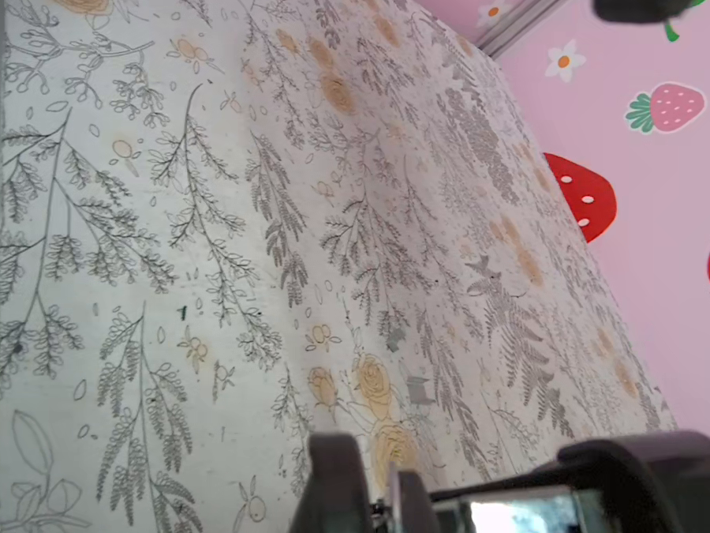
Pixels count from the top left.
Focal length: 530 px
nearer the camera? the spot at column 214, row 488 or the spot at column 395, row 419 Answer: The spot at column 214, row 488.
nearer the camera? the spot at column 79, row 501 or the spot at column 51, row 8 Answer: The spot at column 79, row 501.
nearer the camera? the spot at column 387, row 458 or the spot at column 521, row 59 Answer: The spot at column 387, row 458.
